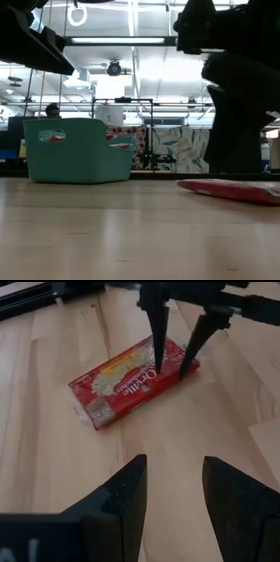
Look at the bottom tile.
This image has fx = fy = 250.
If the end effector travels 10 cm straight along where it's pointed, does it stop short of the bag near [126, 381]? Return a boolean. True
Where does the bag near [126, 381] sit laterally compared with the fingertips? 2.0 in to the left.
